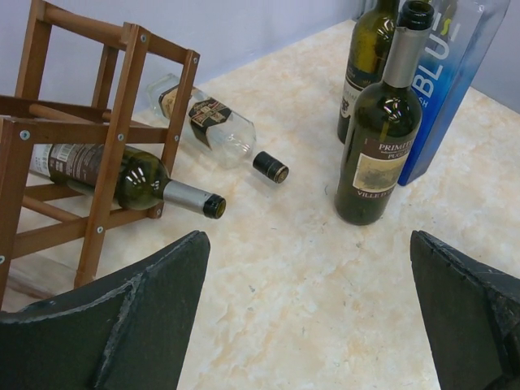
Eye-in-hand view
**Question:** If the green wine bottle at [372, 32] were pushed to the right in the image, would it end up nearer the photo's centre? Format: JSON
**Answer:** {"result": "no"}

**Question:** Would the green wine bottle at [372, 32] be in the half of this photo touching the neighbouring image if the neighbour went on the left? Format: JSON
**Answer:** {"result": "no"}

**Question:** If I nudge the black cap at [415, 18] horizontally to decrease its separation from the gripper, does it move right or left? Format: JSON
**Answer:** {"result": "left"}

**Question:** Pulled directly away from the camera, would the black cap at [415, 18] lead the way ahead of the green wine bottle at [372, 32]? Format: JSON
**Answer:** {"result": "no"}

